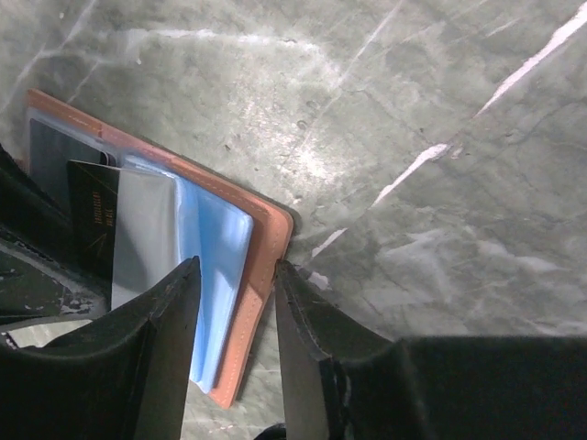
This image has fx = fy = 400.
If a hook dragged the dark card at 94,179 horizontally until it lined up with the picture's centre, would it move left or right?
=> Right.
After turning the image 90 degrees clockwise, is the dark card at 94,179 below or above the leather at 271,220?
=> Above.
